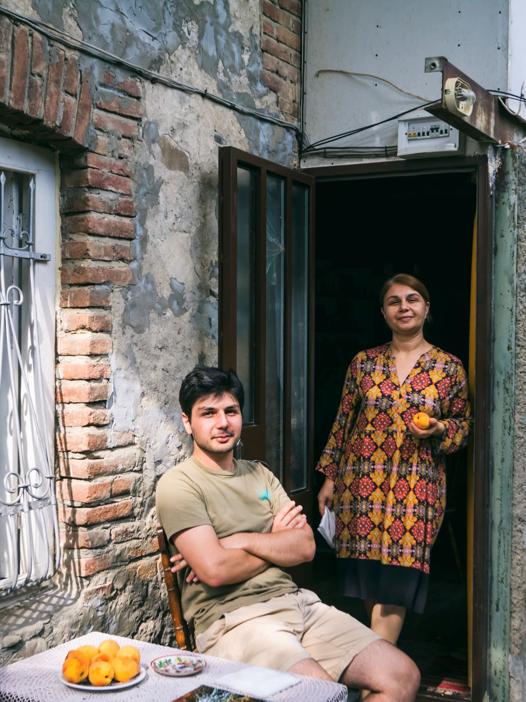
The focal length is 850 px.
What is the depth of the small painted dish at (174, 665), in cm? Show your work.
Endpoints: (151, 667), (206, 664)
Physical size ~ 15.0 cm
Apparent size = sqrt((206 - 151)**2 + (667 - 664)**2) = 55 px
Depth = focal length * physical size / apparent size = 850 * 15.0 / 55 = 231.8 cm
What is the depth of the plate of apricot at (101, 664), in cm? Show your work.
Endpoints: (61, 668), (139, 663)
Physical size ~ 20.4 cm
Apparent size = sqrt((139 - 61)**2 + (668 - 663)**2) = 78 px
Depth = focal length * physical size / apparent size = 850 * 20.4 / 78 = 222.3 cm
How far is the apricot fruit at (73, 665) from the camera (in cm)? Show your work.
Endpoints: (75, 649), (75, 684)
Physical size ~ 8.9 cm
Apparent size = 684 - 649 = 35 px
Depth = focal length * physical size / apparent size = 850 * 8.9 / 35 = 216.1 cm
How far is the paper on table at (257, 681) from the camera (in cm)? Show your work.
Endpoints: (214, 681), (299, 680)
Physical size ~ 22.6 cm
Apparent size = sqrt((299 - 214)**2 + (681 - 680)**2) = 85 px
Depth = focal length * physical size / apparent size = 850 * 22.6 / 85 = 226.0 cm
